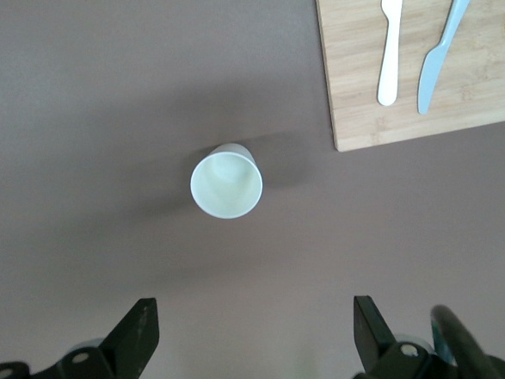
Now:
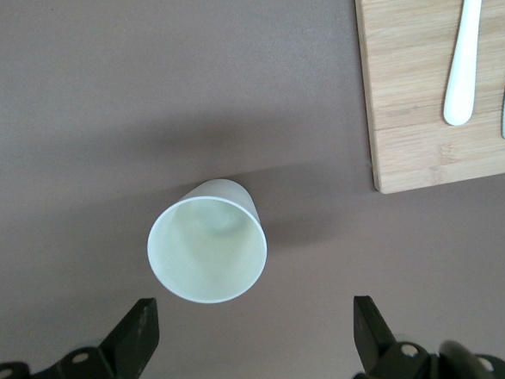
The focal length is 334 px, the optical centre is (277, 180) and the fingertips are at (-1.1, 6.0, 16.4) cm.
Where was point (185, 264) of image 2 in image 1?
[212, 197]
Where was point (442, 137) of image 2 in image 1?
[378, 113]
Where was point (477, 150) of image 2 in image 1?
[402, 121]
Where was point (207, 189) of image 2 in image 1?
[223, 149]
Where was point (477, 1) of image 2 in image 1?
[397, 23]
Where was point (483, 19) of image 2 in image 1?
[402, 35]
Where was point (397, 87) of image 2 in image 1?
[347, 80]
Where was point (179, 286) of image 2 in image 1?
[209, 208]
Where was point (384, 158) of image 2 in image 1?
[340, 127]
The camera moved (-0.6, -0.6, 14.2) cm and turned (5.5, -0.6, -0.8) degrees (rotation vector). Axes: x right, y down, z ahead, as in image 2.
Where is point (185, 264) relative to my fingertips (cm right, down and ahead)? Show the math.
Match in image 1: (212, 197)
Lens distortion: small
With the camera's turn undone = (212, 197) rotated by (-5.5, 0.6, 0.8) degrees = (215, 228)
Parallax in y = 228 - 264 = -36 px
Pixels from centre = 228 - 180 = 48 px
Depth = (focal length * move down - pixels from centre * move ahead) / parallax = (334 * (-0.6) - 48 * 14.2) / (-36) = (-200.4 - 681.6) / (-36) = -882 / (-36) = 24.5 cm
Right of the camera = (x - centre x) * depth / focal length = (185 - 277) * 24.5 / 334 = -6.7 cm
Down from the camera = (y - centre y) * depth / focal length = (264 - 180) * 24.5 / 334 = 6.2 cm
Offset = (right, down, depth) - fingertips = (-6.7, 6.2, 24.5) - (-1.1, 6.0, 16.4) = (-5.6, 0.2, 8.1) cm
If I closed now, would that point be between the fingertips? no
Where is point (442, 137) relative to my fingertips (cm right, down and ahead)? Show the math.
Match in image 1: (378, 113)
Lens distortion: small
With the camera's turn undone = (378, 113) rotated by (-5.5, 0.6, 0.8) degrees = (381, 147)
Parallax in x = 381 - 442 = -61 px
Pixels from centre = 381 - 277 = 104 px
Depth = (focal length * move right - pixels from centre * move ahead) / parallax = (334 * (-0.6) - 104 * 14.2) / (-61) = (-200.4 - 1476.8) / (-61) = -1677.2 / (-61) = 27.5 cm
Right of the camera = (x - centre x) * depth / focal length = (442 - 277) * 27.5 / 334 = 13.6 cm
Down from the camera = (y - centre y) * depth / focal length = (137 - 180) * 27.5 / 334 = -3.5 cm
Offset = (right, down, depth) - fingertips = (13.6, -3.5, 27.5) - (-1.1, 6.0, 16.4) = (14.7, -9.5, 11.1) cm
If I closed now, would that point be between the fingertips? no
